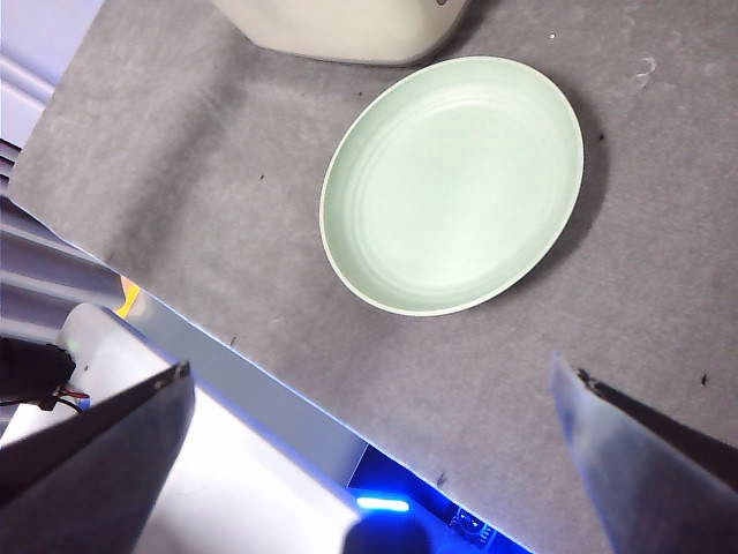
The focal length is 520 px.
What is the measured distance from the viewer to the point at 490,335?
0.342 m

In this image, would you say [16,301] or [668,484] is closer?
[668,484]

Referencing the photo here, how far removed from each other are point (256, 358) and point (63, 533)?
35.1cm

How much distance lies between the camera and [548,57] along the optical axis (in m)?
0.378

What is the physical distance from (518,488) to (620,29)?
308 mm

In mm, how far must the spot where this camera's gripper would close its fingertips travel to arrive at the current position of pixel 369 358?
249

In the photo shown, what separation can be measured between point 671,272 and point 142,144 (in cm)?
55.1

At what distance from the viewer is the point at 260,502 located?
395mm

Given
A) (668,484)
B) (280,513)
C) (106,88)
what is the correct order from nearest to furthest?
(668,484)
(280,513)
(106,88)

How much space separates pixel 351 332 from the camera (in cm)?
39.5

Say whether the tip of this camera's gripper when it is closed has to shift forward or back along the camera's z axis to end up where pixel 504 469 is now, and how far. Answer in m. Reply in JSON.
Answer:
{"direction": "forward", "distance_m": 0.179}

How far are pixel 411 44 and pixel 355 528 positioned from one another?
1.177ft

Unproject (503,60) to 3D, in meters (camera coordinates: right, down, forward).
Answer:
(0.089, -0.154, 0.373)

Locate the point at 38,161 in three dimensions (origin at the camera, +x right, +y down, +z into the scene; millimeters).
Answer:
(-461, -155, 708)

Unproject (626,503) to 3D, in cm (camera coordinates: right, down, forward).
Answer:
(4.9, 4.5, 10.3)

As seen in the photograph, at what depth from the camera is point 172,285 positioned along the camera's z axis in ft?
1.648

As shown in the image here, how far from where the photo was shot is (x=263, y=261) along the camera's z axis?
45.8 cm

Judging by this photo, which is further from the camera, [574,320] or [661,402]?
[574,320]

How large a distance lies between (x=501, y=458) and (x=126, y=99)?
0.603 metres

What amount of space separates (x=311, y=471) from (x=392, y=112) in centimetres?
28.7

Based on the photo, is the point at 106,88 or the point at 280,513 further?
the point at 106,88

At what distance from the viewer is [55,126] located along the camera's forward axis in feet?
2.339

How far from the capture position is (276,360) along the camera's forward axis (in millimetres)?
418

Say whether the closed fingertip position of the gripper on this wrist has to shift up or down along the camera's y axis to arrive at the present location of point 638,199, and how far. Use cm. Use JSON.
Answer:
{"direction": "up", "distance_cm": 7.3}

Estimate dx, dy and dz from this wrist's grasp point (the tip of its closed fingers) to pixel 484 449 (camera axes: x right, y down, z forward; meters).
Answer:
(0.066, 0.081, 0.187)

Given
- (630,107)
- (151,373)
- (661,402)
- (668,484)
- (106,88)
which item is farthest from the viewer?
(106,88)

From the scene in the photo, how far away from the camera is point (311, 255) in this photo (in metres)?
0.435
